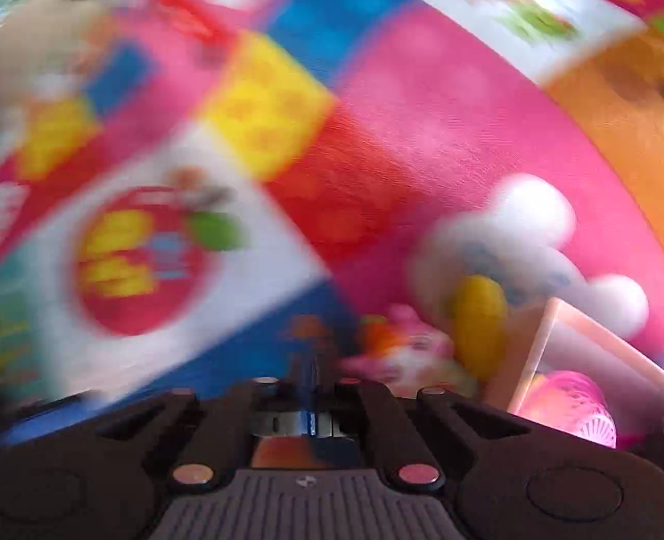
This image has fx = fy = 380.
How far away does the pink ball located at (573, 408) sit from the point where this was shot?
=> 15.4 cm from the camera.
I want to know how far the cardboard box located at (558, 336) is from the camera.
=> Looks like 17.8 cm.
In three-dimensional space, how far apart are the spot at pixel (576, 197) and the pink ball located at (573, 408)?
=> About 11.4 cm.
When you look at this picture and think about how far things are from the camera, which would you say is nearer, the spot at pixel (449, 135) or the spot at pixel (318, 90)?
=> The spot at pixel (449, 135), it seems.
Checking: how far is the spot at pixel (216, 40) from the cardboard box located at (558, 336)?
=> My estimate is 35.0 cm.
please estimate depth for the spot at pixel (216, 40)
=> Its depth is about 29.2 cm.
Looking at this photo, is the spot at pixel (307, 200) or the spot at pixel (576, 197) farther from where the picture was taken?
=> The spot at pixel (307, 200) is deeper.
